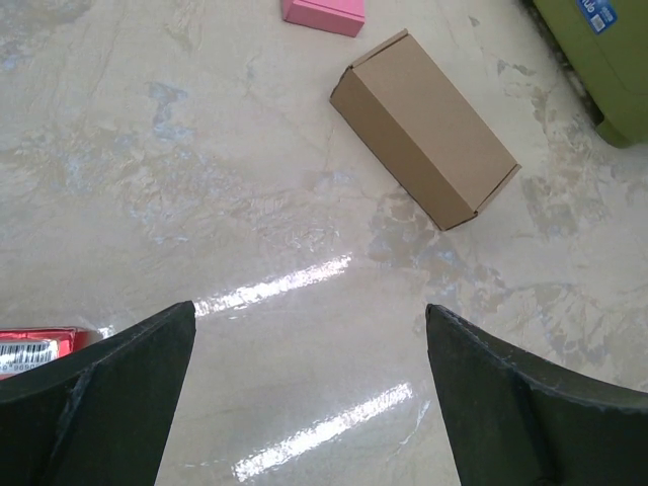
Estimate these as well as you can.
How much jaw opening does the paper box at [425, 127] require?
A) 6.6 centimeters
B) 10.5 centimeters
B
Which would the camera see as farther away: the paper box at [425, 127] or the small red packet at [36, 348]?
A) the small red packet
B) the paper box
B
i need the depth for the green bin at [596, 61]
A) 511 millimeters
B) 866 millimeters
A
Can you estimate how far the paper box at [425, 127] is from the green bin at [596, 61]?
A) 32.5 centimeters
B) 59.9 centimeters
A
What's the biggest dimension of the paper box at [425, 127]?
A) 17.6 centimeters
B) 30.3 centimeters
A
